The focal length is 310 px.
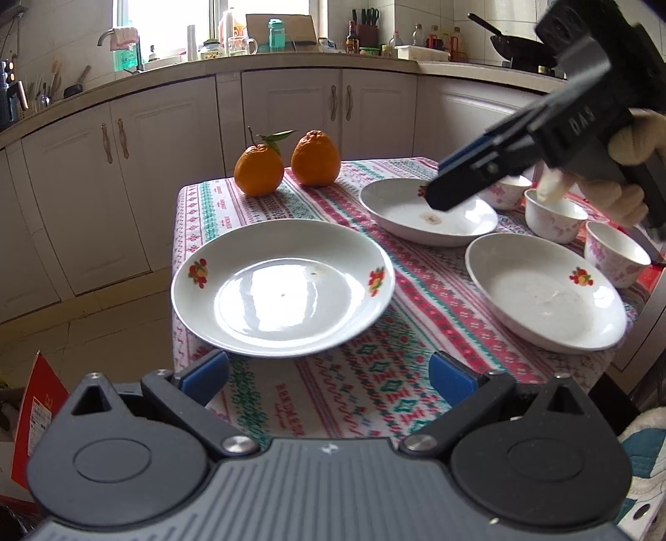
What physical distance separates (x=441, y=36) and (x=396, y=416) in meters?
1.785

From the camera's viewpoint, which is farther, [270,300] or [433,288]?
[433,288]

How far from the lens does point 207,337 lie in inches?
7.38

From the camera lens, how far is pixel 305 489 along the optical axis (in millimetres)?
47

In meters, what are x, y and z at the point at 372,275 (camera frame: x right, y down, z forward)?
(0.036, -0.004, 0.262)

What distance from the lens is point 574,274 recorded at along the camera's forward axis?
0.269 metres

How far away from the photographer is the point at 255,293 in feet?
0.873

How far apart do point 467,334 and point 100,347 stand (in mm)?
1187

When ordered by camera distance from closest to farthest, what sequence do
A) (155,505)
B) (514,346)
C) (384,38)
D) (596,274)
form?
(155,505)
(514,346)
(596,274)
(384,38)

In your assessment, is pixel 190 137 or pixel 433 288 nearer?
pixel 433 288

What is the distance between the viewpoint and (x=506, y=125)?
11.5cm

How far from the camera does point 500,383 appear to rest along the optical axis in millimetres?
83

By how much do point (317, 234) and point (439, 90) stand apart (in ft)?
3.672

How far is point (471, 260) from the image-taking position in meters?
0.266

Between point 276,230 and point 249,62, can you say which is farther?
point 249,62

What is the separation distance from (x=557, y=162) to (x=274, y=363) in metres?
0.202

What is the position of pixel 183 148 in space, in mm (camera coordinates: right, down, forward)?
(-499, -447, 906)

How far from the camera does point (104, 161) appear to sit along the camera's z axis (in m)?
0.783

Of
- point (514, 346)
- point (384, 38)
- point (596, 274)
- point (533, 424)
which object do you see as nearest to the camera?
point (533, 424)

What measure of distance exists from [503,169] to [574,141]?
0.038 m

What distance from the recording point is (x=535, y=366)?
197mm

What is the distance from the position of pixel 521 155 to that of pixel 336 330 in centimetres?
16.8

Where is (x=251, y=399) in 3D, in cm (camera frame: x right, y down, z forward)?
(-5.0, 7.7, 18.5)
